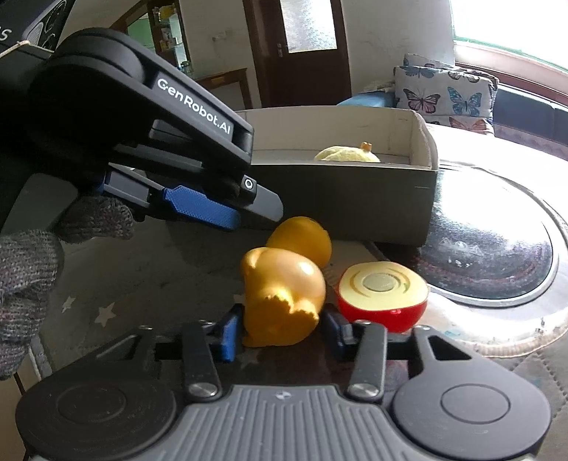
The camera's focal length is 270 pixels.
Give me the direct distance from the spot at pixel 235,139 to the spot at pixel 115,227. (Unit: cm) ~6.1 cm
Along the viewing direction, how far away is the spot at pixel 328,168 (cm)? ~19.3 cm
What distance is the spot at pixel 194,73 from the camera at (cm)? ~236.8 cm
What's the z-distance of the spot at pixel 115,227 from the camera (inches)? ~3.8 in
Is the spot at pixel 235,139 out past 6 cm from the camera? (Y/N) Y
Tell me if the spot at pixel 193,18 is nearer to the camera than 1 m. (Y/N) N
